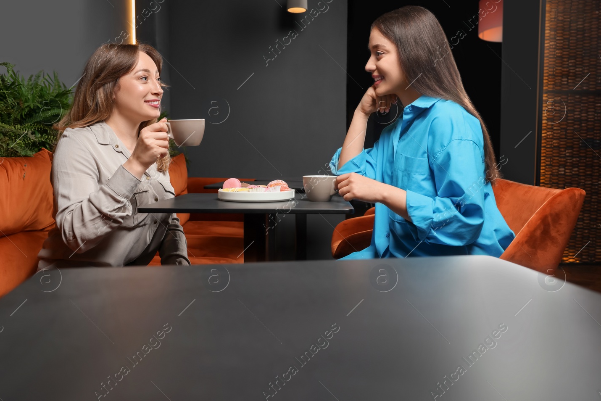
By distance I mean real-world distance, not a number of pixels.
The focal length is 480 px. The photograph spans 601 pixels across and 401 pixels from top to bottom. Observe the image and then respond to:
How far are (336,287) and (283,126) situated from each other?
15.1 feet

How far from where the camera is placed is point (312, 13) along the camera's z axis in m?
5.04

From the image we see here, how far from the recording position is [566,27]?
3759 millimetres

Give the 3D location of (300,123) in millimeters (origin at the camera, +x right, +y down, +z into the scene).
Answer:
(2, -822, 5110)

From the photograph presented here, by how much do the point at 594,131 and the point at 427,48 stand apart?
316cm

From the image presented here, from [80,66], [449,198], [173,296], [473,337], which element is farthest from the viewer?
[80,66]

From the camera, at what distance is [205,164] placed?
5.10 meters

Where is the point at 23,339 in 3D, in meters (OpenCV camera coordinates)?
(-0.25, 0.13, 0.44)

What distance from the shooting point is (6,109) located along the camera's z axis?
193 centimetres

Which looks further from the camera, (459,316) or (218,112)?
(218,112)

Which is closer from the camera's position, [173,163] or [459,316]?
[459,316]

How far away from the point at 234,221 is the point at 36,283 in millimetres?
3139

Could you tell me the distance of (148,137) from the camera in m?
1.23

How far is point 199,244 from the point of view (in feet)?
8.85

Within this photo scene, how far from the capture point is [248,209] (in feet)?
3.96

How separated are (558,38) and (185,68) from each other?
3.45 metres

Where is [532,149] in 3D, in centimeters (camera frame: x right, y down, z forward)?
(174, -39, 360)

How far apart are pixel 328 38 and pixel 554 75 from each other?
2.25m

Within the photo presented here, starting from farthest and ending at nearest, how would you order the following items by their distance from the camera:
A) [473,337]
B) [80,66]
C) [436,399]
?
[80,66], [473,337], [436,399]

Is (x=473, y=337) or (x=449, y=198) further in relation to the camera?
(x=449, y=198)

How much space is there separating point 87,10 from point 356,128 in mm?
2381

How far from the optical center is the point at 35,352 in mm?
413

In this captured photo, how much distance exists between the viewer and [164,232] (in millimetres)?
1636
